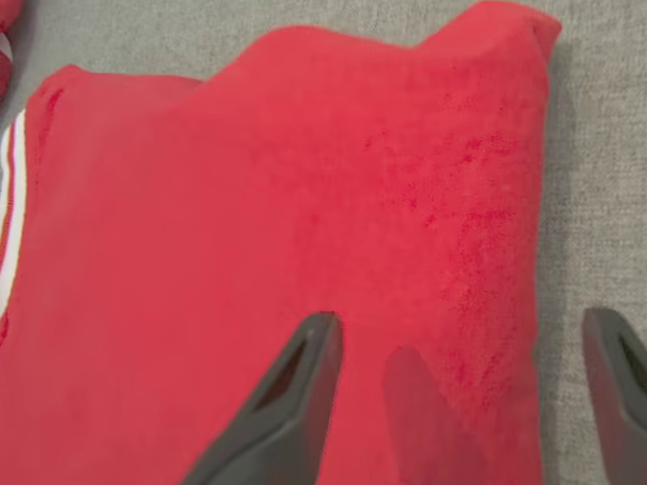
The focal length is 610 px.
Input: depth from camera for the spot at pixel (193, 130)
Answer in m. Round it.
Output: 0.20 m
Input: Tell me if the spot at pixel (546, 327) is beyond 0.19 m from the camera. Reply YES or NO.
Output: NO
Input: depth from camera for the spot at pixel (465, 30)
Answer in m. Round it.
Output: 0.15 m
